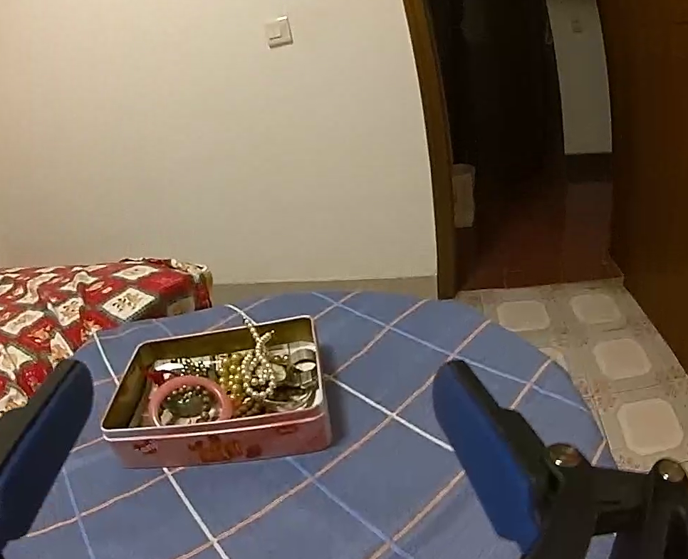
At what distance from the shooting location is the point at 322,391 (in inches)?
13.55

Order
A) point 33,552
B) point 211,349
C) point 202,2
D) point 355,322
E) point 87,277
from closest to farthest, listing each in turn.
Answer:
point 33,552 → point 211,349 → point 355,322 → point 87,277 → point 202,2

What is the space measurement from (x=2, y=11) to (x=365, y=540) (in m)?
2.352

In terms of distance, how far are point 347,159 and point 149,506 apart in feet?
4.366

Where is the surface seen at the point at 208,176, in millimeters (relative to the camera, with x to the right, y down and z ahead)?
(-509, -388, 1563)

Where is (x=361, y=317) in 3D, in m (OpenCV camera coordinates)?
(0.021, 0.045, 0.511)

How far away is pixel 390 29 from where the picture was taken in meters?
1.245

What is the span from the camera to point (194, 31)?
1.309 meters

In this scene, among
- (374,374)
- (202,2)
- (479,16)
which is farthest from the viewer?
(479,16)

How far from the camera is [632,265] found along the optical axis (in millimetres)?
1477

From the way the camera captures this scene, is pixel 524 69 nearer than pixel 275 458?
No

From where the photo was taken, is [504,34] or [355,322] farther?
[504,34]

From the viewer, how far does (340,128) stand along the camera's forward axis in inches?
56.00

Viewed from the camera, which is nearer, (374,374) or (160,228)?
(374,374)

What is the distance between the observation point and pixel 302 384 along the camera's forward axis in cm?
40.5

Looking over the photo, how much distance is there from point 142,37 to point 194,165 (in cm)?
55.6

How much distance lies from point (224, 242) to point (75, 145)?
0.809 meters

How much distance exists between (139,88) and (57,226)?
0.854 meters

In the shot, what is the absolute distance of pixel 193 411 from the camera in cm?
39.6

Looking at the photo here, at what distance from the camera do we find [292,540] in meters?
0.269

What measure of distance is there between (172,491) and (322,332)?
0.817ft

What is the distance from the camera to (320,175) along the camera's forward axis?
4.959 feet

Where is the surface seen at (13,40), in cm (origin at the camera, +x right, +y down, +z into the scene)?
(-147.1, -109.6, 134.6)
